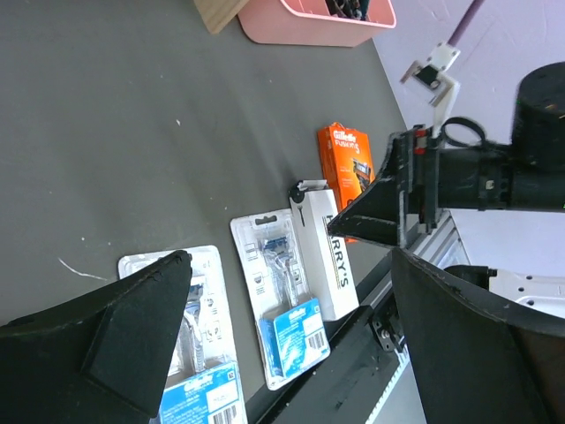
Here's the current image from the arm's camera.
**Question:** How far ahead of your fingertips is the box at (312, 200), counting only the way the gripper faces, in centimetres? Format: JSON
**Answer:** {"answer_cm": 21.2}

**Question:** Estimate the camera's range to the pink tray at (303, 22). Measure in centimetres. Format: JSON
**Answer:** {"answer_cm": 45.0}

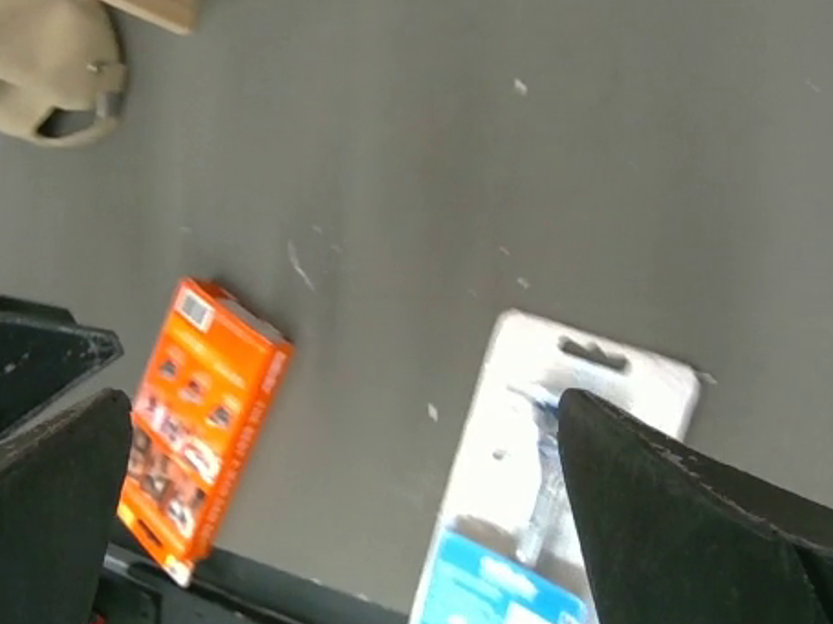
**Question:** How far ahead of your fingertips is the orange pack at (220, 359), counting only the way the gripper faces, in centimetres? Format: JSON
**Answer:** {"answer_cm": 19.9}

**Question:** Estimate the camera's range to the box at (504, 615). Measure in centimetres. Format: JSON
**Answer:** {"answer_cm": 35.6}

